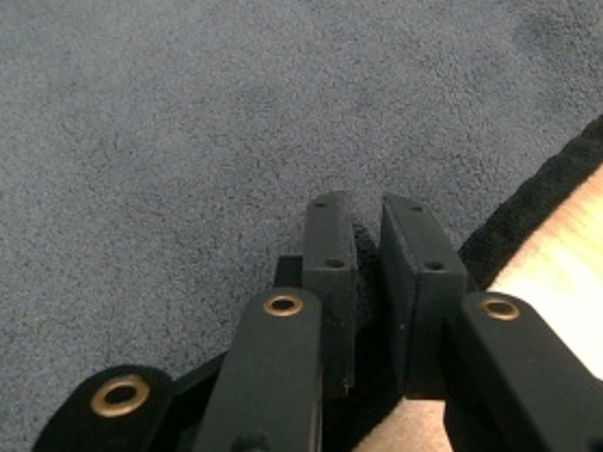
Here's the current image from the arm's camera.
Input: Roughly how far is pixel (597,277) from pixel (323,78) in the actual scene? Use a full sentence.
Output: Between pixel (597,277) and pixel (323,78), the distance is 88 mm.
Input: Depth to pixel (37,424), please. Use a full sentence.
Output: Pixel (37,424) is at a depth of 81 mm.
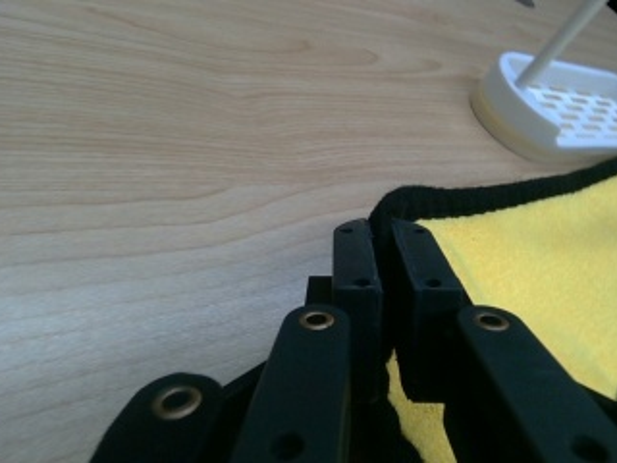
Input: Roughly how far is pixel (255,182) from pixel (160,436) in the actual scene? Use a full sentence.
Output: Between pixel (255,182) and pixel (160,436), the distance is 104 mm.
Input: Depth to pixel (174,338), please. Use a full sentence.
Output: Pixel (174,338) is at a depth of 109 mm.
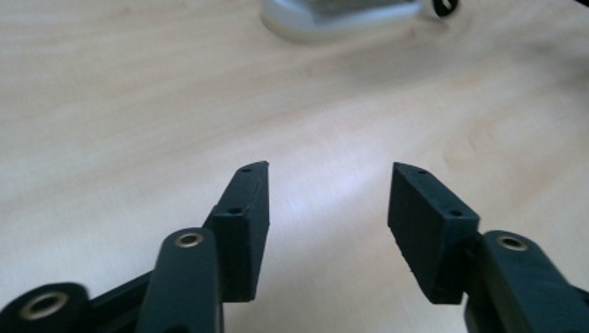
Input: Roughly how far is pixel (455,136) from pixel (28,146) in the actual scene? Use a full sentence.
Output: Between pixel (455,136) and pixel (28,146), the distance is 245 mm.
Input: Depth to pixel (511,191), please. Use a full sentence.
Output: Pixel (511,191) is at a depth of 189 mm.
